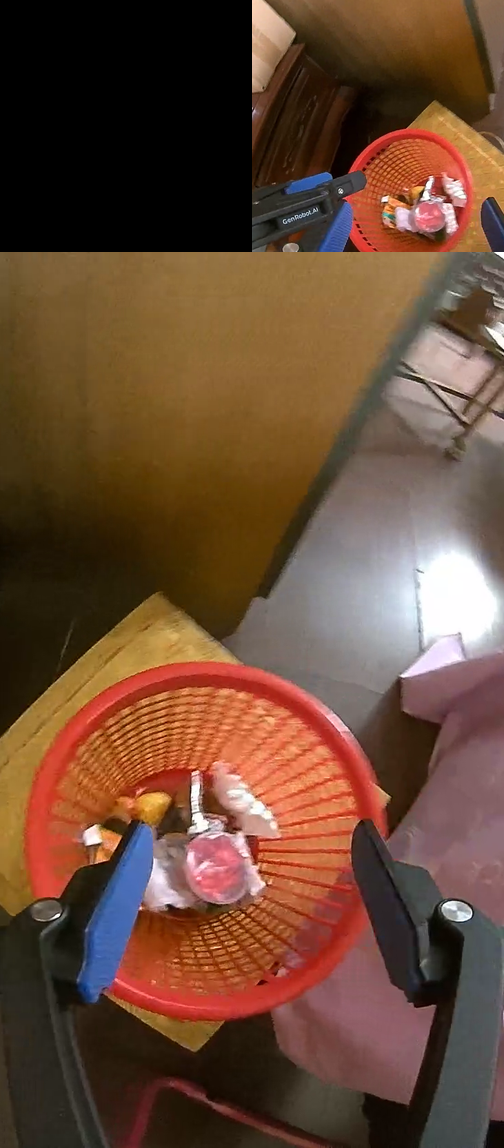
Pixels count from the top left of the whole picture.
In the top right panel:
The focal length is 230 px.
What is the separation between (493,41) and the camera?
1.638 feet

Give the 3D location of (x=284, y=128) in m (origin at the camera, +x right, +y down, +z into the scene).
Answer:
(-0.232, 0.004, 0.537)

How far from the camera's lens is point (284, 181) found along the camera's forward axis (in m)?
0.542

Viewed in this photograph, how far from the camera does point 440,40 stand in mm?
455

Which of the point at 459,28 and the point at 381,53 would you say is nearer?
the point at 459,28

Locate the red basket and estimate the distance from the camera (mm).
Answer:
(379, 162), 408 mm

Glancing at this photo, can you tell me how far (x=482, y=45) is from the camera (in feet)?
1.377

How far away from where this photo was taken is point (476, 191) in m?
0.425

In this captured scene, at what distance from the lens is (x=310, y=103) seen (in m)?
0.599

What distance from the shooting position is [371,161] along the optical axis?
0.401 m

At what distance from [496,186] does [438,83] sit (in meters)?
0.324

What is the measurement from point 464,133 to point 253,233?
47.0cm

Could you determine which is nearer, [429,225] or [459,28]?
[429,225]

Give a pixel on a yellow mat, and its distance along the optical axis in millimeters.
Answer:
(503,180), 403 millimeters

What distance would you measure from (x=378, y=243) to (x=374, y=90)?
1.788ft

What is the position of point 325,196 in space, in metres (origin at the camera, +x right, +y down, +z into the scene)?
(-0.038, 0.048, 0.153)

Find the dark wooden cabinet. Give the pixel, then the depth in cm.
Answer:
(296, 117), 56.4 cm

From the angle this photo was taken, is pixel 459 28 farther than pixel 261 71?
No

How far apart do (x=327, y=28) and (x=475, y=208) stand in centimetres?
54.4

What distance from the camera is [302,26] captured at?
56.5 centimetres
